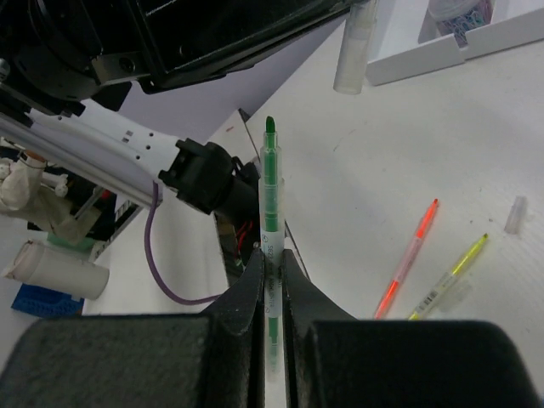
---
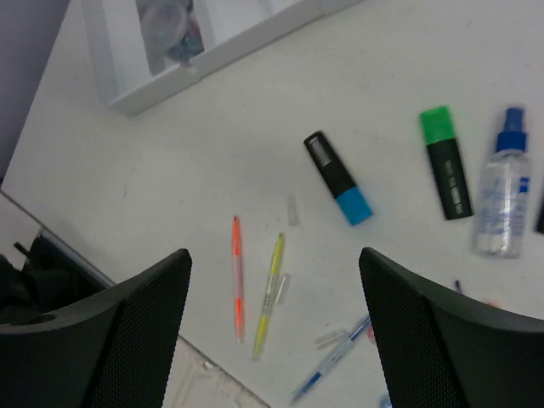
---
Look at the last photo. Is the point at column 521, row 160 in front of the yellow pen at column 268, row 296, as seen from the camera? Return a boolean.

True

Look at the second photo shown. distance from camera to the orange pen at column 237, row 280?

386mm

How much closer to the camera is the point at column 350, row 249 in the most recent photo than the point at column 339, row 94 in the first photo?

183mm

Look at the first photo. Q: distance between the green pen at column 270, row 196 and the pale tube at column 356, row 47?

58mm

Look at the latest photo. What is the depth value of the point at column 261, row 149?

388mm

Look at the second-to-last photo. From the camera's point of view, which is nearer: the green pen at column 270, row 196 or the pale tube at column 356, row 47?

The pale tube

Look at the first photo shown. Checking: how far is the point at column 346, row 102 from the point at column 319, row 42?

247mm

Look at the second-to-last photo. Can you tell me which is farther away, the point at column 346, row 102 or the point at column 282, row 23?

The point at column 346, row 102

